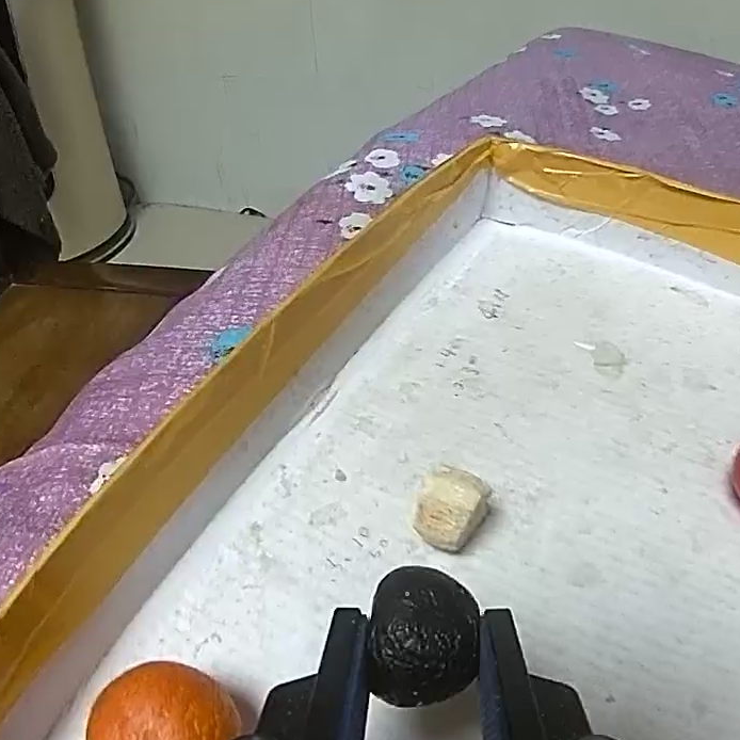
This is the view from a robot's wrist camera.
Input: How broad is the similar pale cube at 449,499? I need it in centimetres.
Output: 1.7 centimetres.
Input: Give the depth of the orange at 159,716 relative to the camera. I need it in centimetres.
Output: 11.4 centimetres.
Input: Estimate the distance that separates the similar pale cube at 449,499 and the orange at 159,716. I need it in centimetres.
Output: 8.5 centimetres.
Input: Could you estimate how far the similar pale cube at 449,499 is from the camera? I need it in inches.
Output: 6.4 inches.
